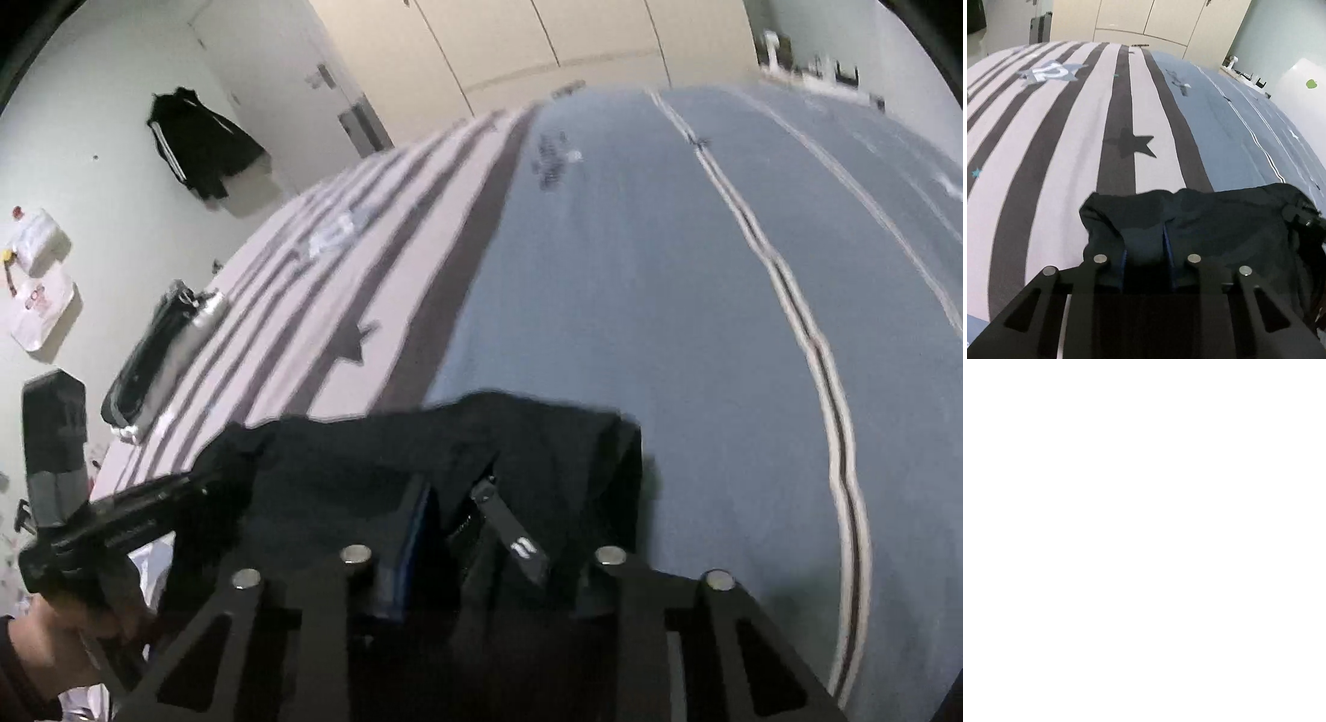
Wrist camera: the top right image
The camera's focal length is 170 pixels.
which one closer to camera, the black garment at <1220, 218> or the striped bed cover at <1054, 152>? Answer: The black garment
How far off is point <1187, 207> from whoever took this picture in centimeters? Answer: 15.4 cm
i need the depth for point <1254, 149>
(Unit: centimeters) Answer: 32.2 cm
Depth of point <1191, 187> from the viewer in centimeters? Answer: 20.1 cm
closest to cam between point <1182, 119> and point <1107, 67>? Answer: Point <1182, 119>
What's the 3D distance the black garment at <1220, 218> to the striped bed cover at <1054, 152> in centimeters? Answer: 20.2 cm
How far off is point <1182, 119> from point <1107, 67> in centimeters? Answer: 27.5 cm
Camera-to-point <1052, 228> range in centimeters? Answer: 13.2 cm
